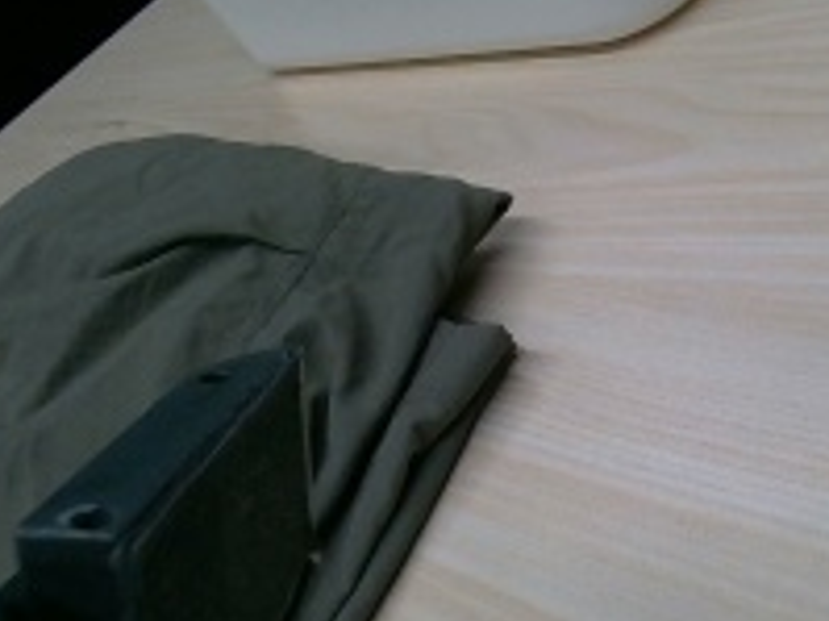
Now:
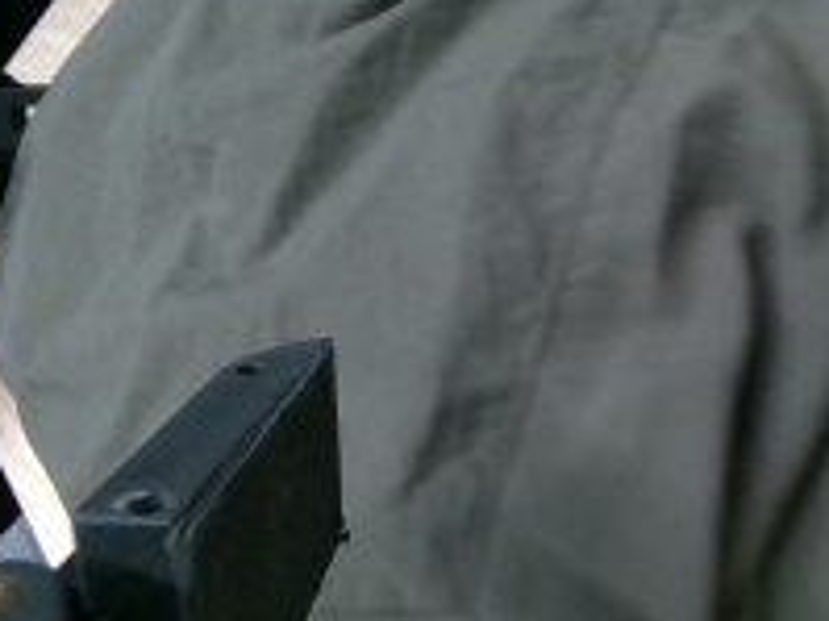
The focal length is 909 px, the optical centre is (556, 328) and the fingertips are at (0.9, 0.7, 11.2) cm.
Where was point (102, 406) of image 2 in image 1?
out of view
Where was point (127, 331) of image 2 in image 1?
out of view
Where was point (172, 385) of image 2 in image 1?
out of view
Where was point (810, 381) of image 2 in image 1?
[333, 474]
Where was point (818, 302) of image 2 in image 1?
[343, 432]
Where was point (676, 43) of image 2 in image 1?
[297, 296]
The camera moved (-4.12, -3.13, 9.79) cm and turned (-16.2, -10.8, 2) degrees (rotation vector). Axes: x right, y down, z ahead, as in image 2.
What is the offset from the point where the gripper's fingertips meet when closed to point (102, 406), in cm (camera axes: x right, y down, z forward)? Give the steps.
In image 1: out of view, so can't triangulate
Estimated depth ~ 18.1 cm
Right of the camera = (x - centre x) * depth / focal length = (102 - 556) * 18.1 / 909 = -9.0 cm
Down from the camera = (y - centre y) * depth / focal length = (406 - 328) * 18.1 / 909 = 1.6 cm
From the fingertips = (right, down, depth) - fingertips = (-9.0, 1.6, 18.1) - (0.9, 0.7, 11.2) = (-9.9, 0.9, 6.9) cm
Between the fingers? no
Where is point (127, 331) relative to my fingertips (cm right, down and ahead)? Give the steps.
In image 1: out of view, so can't triangulate
Estimated depth ~ 17.9 cm
Right of the camera = (x - centre x) * depth / focal length = (127 - 556) * 17.9 / 909 = -8.4 cm
Down from the camera = (y - centre y) * depth / focal length = (331 - 328) * 17.9 / 909 = 0.1 cm
From the fingertips = (right, down, depth) - fingertips = (-8.4, 0.1, 17.9) - (0.9, 0.7, 11.2) = (-9.3, -0.6, 6.7) cm
Between the fingers? no
